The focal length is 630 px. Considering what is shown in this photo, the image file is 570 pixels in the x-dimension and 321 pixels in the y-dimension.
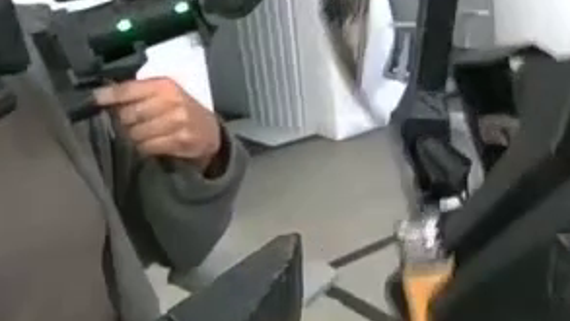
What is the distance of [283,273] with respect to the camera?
0.091m

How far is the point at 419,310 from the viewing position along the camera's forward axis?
4.84 inches

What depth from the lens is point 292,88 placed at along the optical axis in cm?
412.4

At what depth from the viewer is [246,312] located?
7.8 cm

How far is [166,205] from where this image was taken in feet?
1.861

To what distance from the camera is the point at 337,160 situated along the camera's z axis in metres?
3.925

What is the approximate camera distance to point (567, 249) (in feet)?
0.301

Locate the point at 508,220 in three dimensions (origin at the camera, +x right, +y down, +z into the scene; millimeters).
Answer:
(48, 13, 131)

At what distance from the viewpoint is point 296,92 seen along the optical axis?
4118 mm

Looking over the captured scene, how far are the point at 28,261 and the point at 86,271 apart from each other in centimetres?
4.8

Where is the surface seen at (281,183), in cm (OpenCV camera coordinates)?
(-0.8, 13.1, 360.7)

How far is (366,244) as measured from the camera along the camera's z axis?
2731 millimetres

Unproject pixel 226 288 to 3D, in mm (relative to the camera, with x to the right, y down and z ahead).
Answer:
(-7, 17, 86)

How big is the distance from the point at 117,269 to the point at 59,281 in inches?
1.96

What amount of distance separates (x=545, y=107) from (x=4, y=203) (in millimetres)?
454
